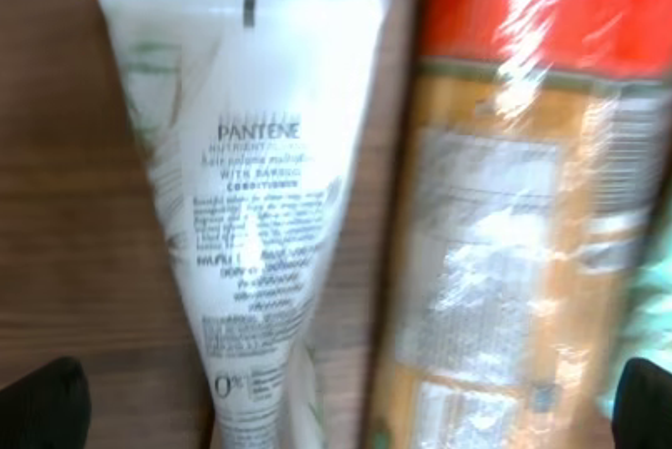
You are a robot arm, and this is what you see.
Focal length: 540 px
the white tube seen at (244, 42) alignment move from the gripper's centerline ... 2.7 cm left / 4.5 cm up
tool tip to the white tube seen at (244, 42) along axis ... 8.2 cm
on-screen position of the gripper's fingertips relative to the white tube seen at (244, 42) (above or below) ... below
